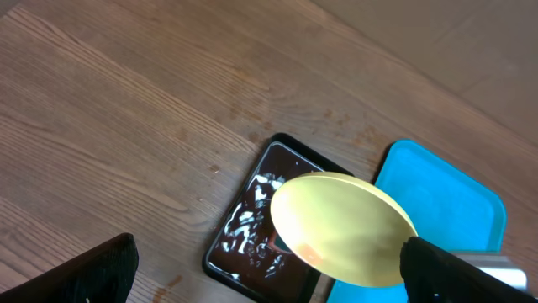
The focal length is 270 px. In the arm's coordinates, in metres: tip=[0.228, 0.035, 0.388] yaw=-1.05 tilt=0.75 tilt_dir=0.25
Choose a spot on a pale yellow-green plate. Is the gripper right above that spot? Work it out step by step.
Pale yellow-green plate: at (345, 226)
Going straight down, the gripper lands at: (213, 228)
Offset right in the image ≈ 0.151 m
Offset up in the image ≈ 0.007 m
Image right, in the arm's axes = (cos(yaw), sin(yaw)) = (cos(-1.05), sin(-1.05)) = (0.498, -0.867)
Image up, in the arm's axes = (-sin(yaw), cos(yaw)) = (0.867, 0.498)
Move = offset right × image right + offset up × image up = 0.151 × (0.498, -0.867) + 0.007 × (0.867, 0.498) = (0.081, -0.127) m
Target = tip + move = (0.228, 0.035) + (0.081, -0.127) = (0.309, -0.092) m
Length of the move = √(0.081² + (-0.127)²) = 0.151 m
Lined up (within 0.02 m)? 0.151 ≥ 0.02, so no
